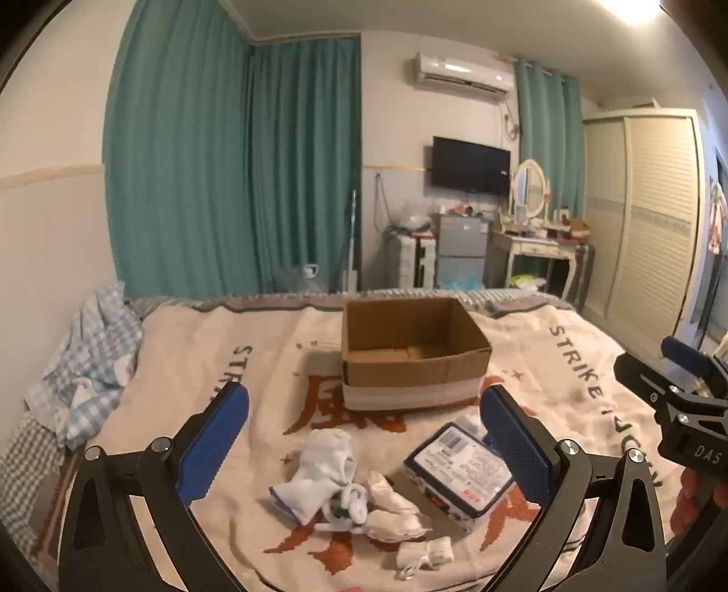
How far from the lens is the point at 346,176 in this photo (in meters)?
2.111

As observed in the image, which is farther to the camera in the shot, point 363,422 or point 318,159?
point 318,159

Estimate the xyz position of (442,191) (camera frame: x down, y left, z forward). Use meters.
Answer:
(-0.933, -0.663, 2.096)

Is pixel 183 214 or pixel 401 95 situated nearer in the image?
pixel 183 214

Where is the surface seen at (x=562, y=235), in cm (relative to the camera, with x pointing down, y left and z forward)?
(-59.8, -172.2, 189.6)

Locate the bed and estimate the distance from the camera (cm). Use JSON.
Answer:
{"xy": [523, 328], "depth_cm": 58.6}

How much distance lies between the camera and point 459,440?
27.8cm

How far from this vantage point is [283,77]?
5.593 ft

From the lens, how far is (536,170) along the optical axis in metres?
1.924

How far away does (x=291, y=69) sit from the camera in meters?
1.687

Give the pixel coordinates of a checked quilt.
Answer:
(87,351)

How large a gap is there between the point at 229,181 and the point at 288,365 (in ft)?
5.481

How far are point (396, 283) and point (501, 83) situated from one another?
6.532 feet

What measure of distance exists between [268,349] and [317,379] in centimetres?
13.4

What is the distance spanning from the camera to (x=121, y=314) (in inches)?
19.42

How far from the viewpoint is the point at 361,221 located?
7.243 ft

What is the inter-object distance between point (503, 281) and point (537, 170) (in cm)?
110.2

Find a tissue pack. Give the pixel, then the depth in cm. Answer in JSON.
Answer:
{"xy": [460, 465], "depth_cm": 25.0}

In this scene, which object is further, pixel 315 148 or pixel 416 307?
pixel 315 148

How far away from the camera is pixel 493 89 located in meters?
1.650

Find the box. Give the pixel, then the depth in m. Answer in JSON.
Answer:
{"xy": [412, 351], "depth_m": 0.545}
